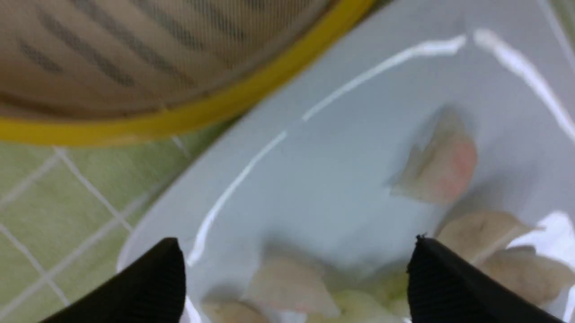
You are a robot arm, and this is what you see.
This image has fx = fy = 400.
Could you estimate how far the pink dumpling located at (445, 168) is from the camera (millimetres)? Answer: It's about 200 mm away.
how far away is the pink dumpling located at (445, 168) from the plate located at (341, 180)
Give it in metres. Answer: I'd say 0.052 m.
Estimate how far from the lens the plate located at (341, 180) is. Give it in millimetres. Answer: Estimated at 194 mm.
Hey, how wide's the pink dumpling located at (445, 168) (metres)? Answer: My estimate is 0.034 m.
